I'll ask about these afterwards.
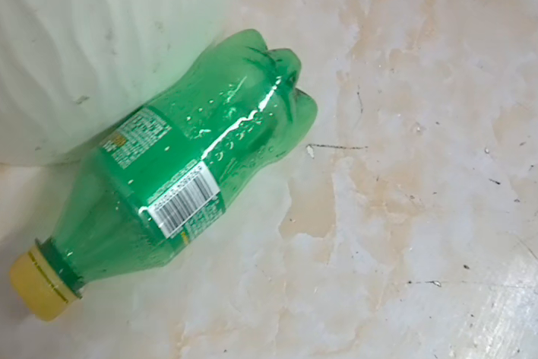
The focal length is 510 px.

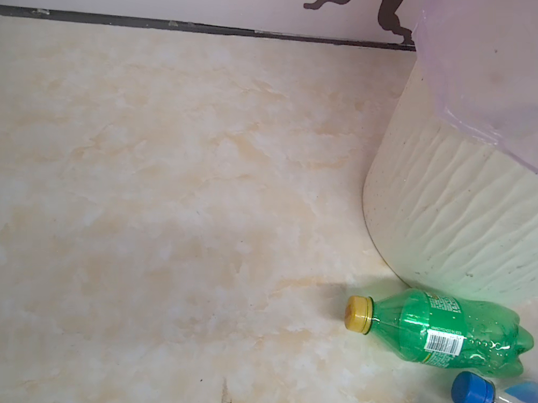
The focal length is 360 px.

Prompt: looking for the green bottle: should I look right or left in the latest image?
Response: right

